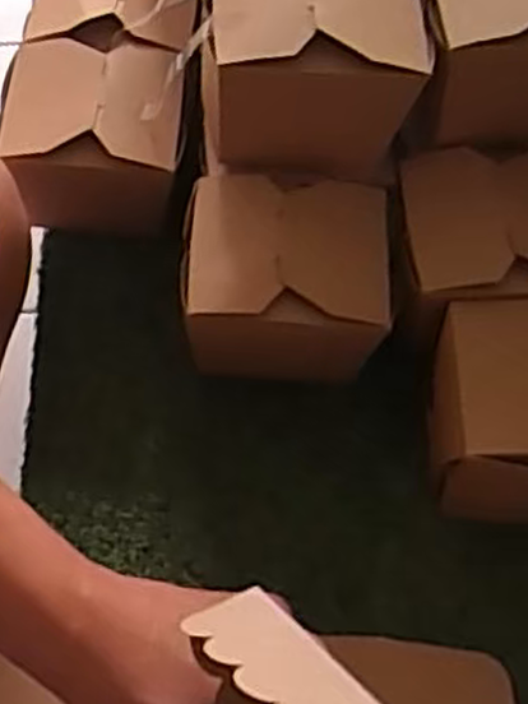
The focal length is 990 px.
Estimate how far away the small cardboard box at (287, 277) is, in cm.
51.6
